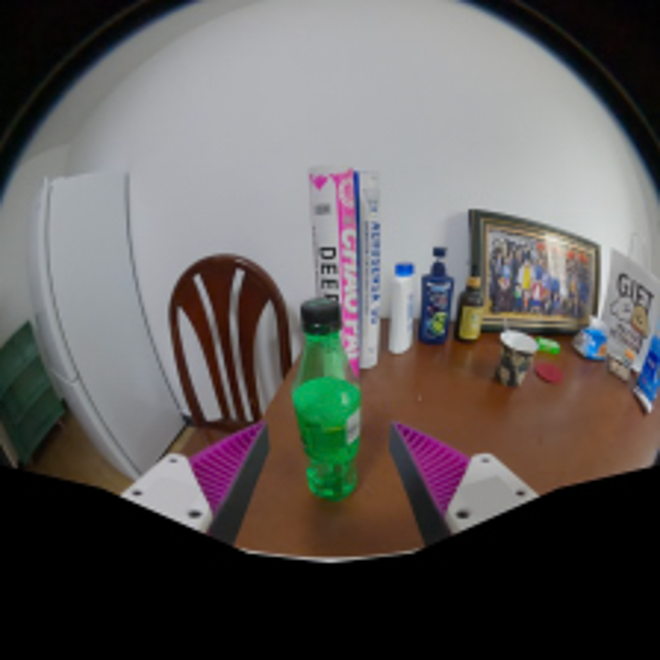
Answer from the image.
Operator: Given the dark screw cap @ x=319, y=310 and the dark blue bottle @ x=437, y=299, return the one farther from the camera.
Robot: dark blue bottle
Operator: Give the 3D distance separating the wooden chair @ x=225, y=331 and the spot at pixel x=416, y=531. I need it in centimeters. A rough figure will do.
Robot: 72
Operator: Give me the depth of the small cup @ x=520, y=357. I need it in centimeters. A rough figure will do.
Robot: 40
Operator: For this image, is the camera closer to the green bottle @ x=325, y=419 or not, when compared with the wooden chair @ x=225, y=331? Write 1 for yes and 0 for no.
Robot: 1
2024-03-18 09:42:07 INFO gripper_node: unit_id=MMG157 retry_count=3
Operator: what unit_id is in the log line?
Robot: The unit_id is MMG157.
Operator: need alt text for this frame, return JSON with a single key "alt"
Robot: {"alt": "Fisheye view of a green soda bottle between two gripper fingers, with a chair, books and a framed group photo behind it"}
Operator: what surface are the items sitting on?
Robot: They're on a brown wooden table.
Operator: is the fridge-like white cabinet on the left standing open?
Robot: No, it looks shut.
